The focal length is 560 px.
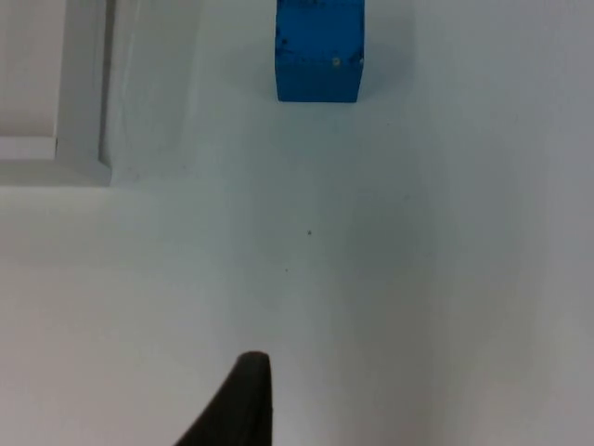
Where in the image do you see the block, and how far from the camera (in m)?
(319, 52), 0.318 m

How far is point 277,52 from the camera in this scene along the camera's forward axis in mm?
320

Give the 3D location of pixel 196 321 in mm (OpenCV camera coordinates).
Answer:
(-60, 50, 340)

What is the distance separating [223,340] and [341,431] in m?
0.086

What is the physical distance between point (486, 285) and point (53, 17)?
332 millimetres

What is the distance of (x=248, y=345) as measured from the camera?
0.337 meters

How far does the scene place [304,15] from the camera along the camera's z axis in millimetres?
322

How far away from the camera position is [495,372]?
1.090 feet

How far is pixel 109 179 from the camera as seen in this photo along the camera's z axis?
1.184 feet

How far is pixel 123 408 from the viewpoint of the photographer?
33.1cm

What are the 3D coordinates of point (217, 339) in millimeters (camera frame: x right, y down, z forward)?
(-47, 60, 338)

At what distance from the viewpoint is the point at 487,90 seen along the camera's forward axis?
36.8cm

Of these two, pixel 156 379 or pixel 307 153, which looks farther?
pixel 307 153

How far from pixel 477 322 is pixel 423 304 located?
0.033 m

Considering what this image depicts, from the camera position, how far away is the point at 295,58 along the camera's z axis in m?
0.319

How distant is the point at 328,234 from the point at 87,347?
0.521ft

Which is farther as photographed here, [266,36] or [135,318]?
[266,36]
